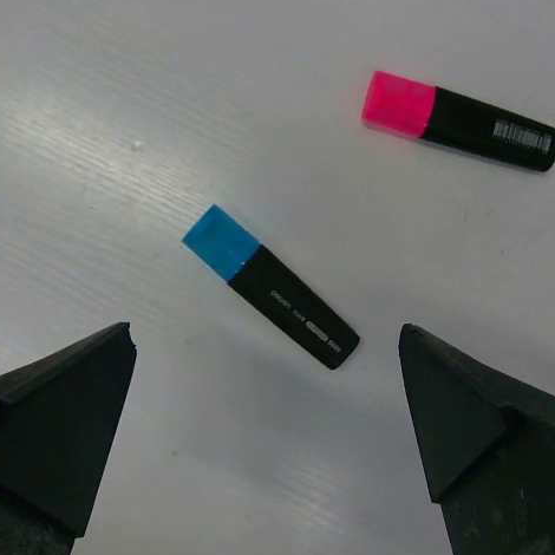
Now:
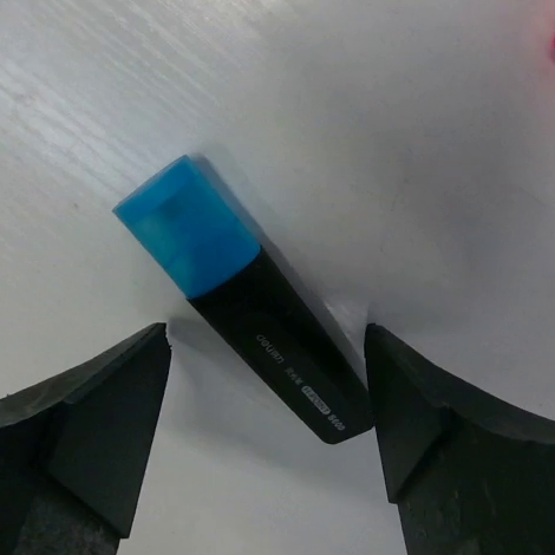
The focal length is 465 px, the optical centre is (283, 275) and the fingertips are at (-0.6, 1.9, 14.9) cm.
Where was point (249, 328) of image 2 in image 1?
[265, 288]
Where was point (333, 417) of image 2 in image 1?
[331, 342]
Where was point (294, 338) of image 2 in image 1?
[292, 290]
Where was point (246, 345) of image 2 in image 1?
[264, 303]
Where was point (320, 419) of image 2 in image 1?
[322, 346]
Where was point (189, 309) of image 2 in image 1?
[228, 292]
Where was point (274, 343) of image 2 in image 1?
[282, 294]
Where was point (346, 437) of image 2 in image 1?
[342, 359]
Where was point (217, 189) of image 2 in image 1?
[231, 217]
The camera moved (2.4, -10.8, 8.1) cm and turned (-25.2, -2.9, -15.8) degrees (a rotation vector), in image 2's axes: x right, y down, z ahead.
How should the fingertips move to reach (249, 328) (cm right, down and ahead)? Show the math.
In image 1: (265, 288)
Lens distortion: small
Corrected for the turn = (265, 288) rotated by (25.2, 2.9, 15.8) degrees = (315, 72)
Disparity in y = 72 − 328 = -256 px
Pixels from centre = 72 − 275 = -203 px
Depth = (focal length × move down − pixels from centre × move ahead) ÷ disparity = (465 × (-10.8) − (-203) × 8.1) ÷ (-256) = (-5022 − (-1644.3)) ÷ (-256) = -3377.7 ÷ (-256) = 13.2 cm
Right of the camera = (x − centre x) × depth ÷ focal length = (249 − 283) × 13.2 ÷ 465 = -1.0 cm
Down from the camera = (y − centre y) × depth ÷ focal length = (328 − 275) × 13.2 ÷ 465 = 1.5 cm
From the fingertips = (right, down, depth) − fingertips = (-1.0, 1.5, 13.2) − (-0.6, 1.9, 14.9) = (-0.4, -0.4, -1.7) cm
Would the fingertips close on that exact spot? maybe
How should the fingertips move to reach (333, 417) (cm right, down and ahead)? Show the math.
In image 1: (331, 342)
Lens distortion: small
Corrected for the turn = (331, 342) rotated by (25.2, 2.9, 15.8) degrees = (365, 150)
Disparity in y = 150 − 417 = -267 px
Pixels from centre = 150 − 275 = -125 px
Depth = (focal length × move down − pixels from centre × move ahead) ÷ disparity = (465 × (-10.8) − (-125) × 8.1) ÷ (-267) = (-5022 − (-1012.5)) ÷ (-267) = -4009.5 ÷ (-267) = 15.0 cm
Right of the camera = (x − centre x) × depth ÷ focal length = (333 − 283) × 15.0 ÷ 465 = 1.6 cm
Down from the camera = (y − centre y) × depth ÷ focal length = (417 − 275) × 15.0 ÷ 465 = 4.6 cm
From the fingertips = (right, down, depth) − fingertips = (1.6, 4.6, 15.0) − (-0.6, 1.9, 14.9) = (2.2, 2.7, 0.1) cm
Would the fingertips close on that exact spot? no
